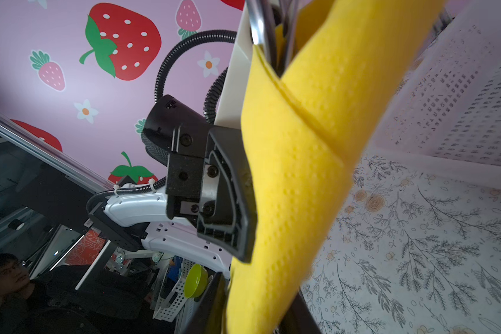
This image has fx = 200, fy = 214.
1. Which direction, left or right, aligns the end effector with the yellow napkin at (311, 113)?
right
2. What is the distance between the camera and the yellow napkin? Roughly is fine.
roughly 5 cm
